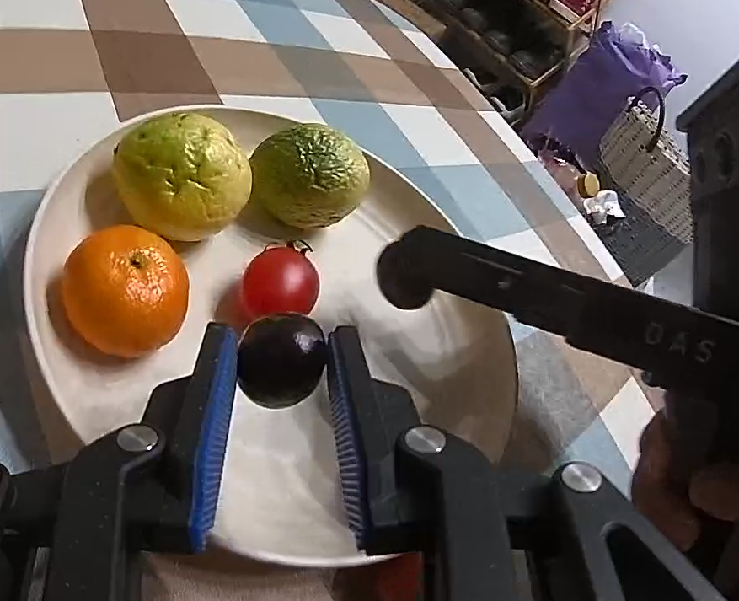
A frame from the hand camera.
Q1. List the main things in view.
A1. Fruits, a plate, a checked tablecloth, a gripper, bags, a rack, a hand

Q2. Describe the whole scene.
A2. A black gripper with blue-edged jaws holds a dark, shiny round object over a pale plate on a checked tablecloth. On the plate are two wrinkled yellow-green fruits, an orange citrus fruit and a small red tomato. In the background are a purple bag, a woven basket and a rack, and a hand is partly visible at the right.

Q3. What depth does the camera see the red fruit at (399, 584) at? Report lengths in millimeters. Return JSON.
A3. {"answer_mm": 150}

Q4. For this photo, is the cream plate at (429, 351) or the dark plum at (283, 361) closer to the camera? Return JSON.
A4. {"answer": "dark plum"}

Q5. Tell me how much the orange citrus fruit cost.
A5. Can't tell its price from the photo

